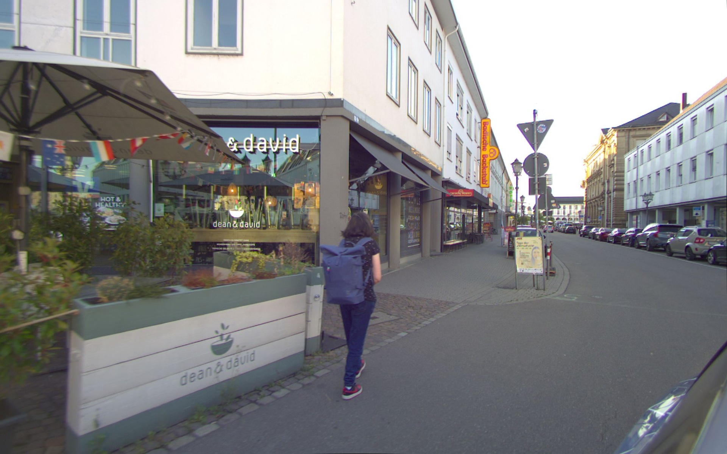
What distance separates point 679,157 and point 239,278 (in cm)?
4595

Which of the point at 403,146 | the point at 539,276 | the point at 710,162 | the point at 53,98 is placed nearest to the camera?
the point at 53,98

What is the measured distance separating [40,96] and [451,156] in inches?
746

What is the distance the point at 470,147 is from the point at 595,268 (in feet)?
53.0

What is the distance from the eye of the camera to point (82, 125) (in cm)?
580

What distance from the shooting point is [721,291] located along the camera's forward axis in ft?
27.6

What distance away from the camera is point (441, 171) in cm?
1850

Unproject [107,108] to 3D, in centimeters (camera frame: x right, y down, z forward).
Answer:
(-365, -160, 546)

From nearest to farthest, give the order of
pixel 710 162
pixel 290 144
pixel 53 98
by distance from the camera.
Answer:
pixel 53 98 < pixel 290 144 < pixel 710 162

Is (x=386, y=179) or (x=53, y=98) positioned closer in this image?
(x=53, y=98)

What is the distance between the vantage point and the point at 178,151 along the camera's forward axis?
6541mm

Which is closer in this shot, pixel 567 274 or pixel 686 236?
pixel 567 274

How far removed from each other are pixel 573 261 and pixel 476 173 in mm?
16958

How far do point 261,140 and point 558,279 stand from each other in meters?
8.76

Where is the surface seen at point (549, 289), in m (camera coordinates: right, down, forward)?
(4.45, 1.49, 8.74)

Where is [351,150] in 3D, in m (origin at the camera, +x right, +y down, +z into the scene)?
(-0.18, -1.82, 9.90)

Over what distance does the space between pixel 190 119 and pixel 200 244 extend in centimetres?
815

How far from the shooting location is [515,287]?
9193 mm

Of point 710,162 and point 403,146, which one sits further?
point 710,162

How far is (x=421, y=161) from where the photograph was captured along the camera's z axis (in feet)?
50.0

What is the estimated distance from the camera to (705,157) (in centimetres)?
3101

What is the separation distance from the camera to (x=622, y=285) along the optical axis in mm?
9268

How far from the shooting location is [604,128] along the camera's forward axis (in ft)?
230
